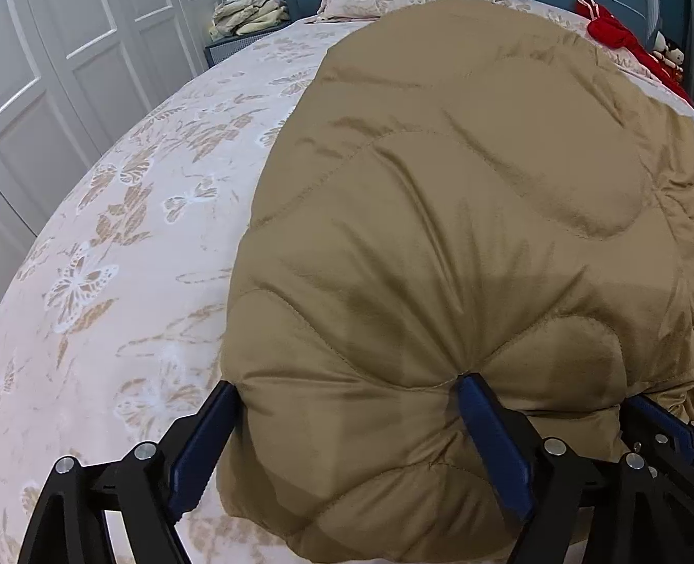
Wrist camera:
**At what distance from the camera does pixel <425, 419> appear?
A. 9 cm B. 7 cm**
A. 9 cm

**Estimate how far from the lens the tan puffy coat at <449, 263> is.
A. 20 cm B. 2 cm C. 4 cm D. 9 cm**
D. 9 cm

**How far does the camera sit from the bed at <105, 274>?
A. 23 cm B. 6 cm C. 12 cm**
A. 23 cm

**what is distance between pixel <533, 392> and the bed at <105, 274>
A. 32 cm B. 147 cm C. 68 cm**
A. 32 cm

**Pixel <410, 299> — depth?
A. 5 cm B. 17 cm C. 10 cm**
C. 10 cm

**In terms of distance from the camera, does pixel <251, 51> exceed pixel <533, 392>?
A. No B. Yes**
B. Yes

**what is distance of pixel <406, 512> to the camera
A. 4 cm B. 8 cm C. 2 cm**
B. 8 cm

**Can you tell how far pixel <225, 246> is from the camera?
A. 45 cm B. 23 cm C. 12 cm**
B. 23 cm

